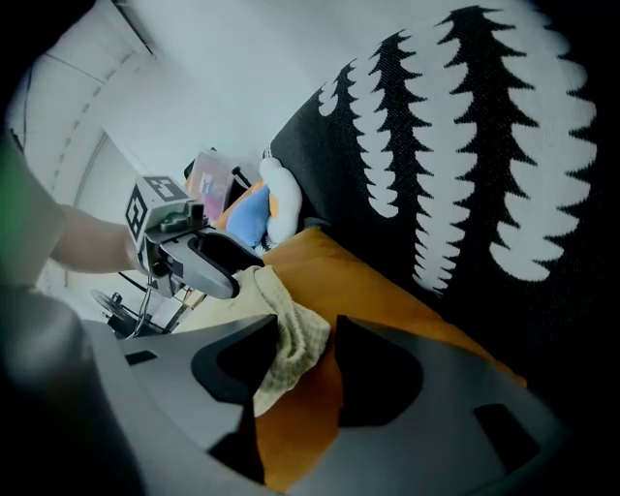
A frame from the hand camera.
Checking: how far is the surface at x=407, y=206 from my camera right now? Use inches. It's roughly 4.7 in from the lens.
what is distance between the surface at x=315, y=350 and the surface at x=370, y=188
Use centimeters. roughly 17.3 cm
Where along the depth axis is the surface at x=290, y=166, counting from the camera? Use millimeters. Around 382 mm.
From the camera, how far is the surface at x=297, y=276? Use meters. The depth is 0.177 m.
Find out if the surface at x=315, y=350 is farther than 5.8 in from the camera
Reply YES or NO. NO.
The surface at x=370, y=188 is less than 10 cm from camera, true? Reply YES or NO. NO.
